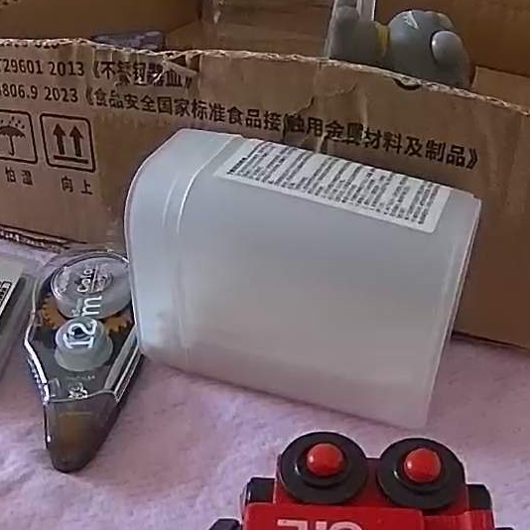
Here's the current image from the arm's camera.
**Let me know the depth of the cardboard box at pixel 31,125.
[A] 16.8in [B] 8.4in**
B

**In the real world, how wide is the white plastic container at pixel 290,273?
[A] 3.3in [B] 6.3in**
A

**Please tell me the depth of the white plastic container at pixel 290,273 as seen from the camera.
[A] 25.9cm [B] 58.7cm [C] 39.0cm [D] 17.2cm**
D

